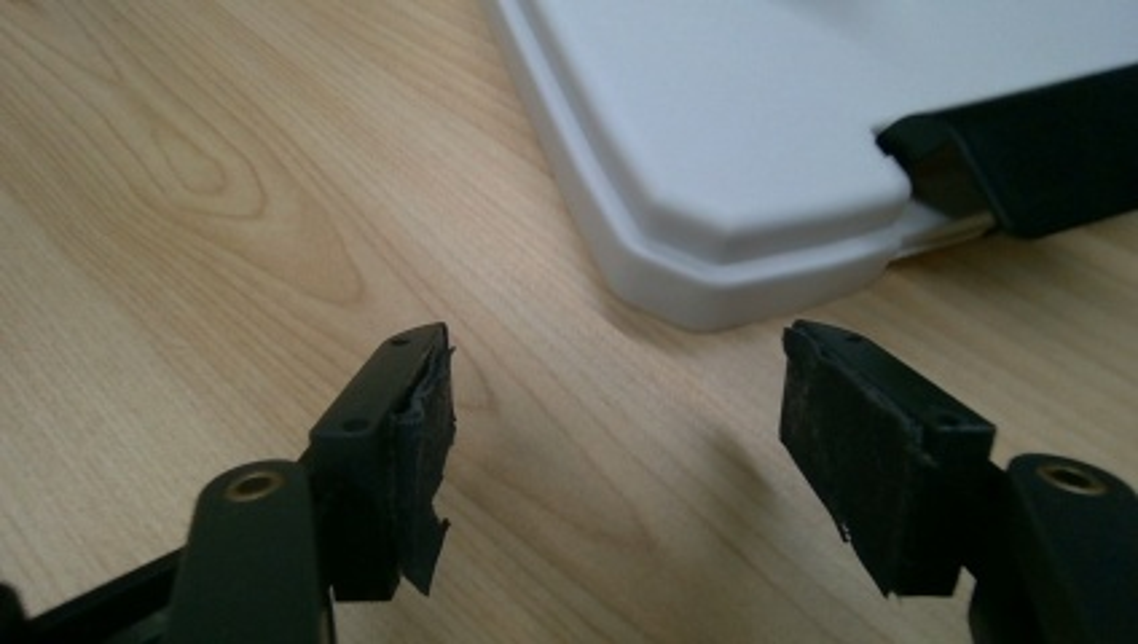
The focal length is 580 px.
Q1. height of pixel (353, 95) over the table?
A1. 0 mm.

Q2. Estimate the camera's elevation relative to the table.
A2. 115 mm.

